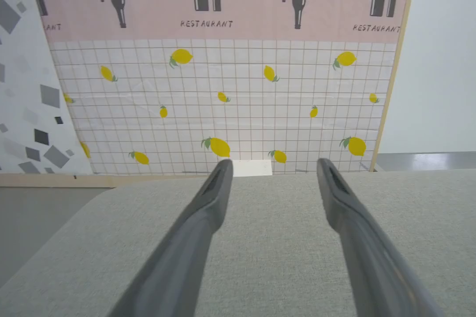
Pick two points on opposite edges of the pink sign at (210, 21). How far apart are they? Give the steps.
True size ≈ 123.7 cm
Opposite edges: (42, 21), (401, 21)
Size in pixels = 401 - 42 = 359 px
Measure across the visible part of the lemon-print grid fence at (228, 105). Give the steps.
True size ≈ 123.8 cm
Opposite edges: (69, 107), (383, 105)
Size in pixels = √((383 - 69)² + (107 - 105)²) = 314 px
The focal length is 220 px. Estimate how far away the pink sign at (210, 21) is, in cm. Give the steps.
Distance from the camera = focal length × true size / size in pixels = 220 × 123.7 / 359 = 75.8 cm
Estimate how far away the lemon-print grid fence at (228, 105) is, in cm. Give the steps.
Distance from the camera = focal length × true size / size in pixels = 220 × 123.8 / 314 = 86.7 cm
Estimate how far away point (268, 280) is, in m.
0.224
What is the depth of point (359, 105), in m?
0.863
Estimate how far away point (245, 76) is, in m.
0.804
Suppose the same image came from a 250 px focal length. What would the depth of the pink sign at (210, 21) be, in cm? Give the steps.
Distance from the camera = focal length × true size / size in pixels = 250 × 123.7 / 359 = 86.1 cm
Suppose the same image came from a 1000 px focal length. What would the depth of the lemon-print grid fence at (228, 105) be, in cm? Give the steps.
Distance from the camera = focal length × true size / size in pixels = 1000 × 123.8 / 314 = 394.3 cm
